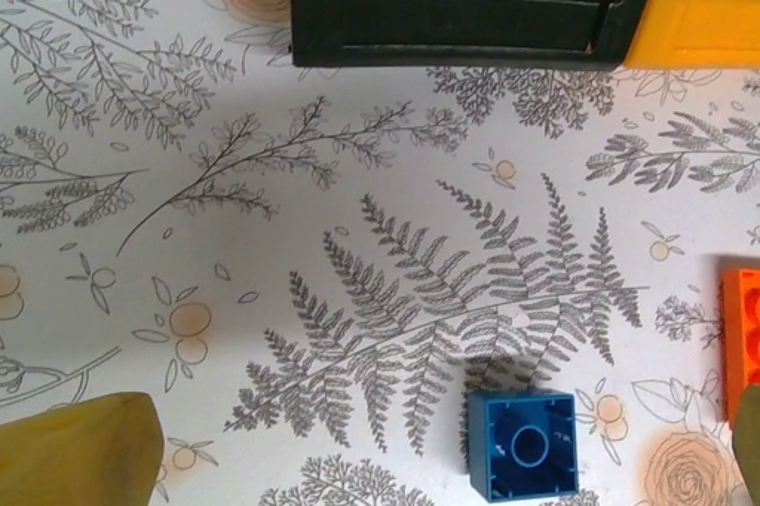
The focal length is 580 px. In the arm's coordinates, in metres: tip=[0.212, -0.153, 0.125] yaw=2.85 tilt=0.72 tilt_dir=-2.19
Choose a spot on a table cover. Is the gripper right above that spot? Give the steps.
Table cover: at (401, 218)
Where the gripper would land: (356, 373)
Gap right in the picture ≈ 0.015 m
Gap up in the picture ≈ 0.055 m
Picture right, in the arm's axes = (cos(yaw), sin(yaw)) = (cos(2.85), sin(2.85)) = (-0.958, 0.287)
Picture up, in the arm's axes = (-sin(yaw), cos(yaw)) = (-0.287, -0.958)
Move = gap right * picture right + gap up * picture up = 0.015 * (-0.958, 0.287) + 0.055 * (-0.287, -0.958) = (-0.030, -0.048) m
Target = tip + move = (0.212, -0.153) + (-0.030, -0.048) = (0.182, -0.201) m
Length of the move = sqrt((-0.030)^2 + (-0.048)^2) = 0.057 m
Lined up (within 0.02 m)? 0.057 >= 0.02, so no
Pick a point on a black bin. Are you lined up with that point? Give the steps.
Black bin: at (460, 3)
Where the gripper would land: (356, 373)
Gap right in the picture ≈ 0.026 m
Gap up in the picture ≈ 0.118 m
Picture right, in the arm's axes = (cos(yaw), sin(yaw)) = (cos(2.85), sin(2.85)) = (-0.958, 0.287)
Picture up, in the arm's axes = (-sin(yaw), cos(yaw)) = (-0.287, -0.958)
Move = gap right * picture right + gap up * picture up = 0.026 * (-0.958, 0.287) + 0.118 * (-0.287, -0.958) = (-0.059, -0.106) m
Target = tip + move = (0.212, -0.153) + (-0.059, -0.106) = (0.153, -0.259) m
Length of the move = sqrt((-0.059)^2 + (-0.106)^2) = 0.121 m
Lined up (within 0.02 m)? 0.121 >= 0.02, so no
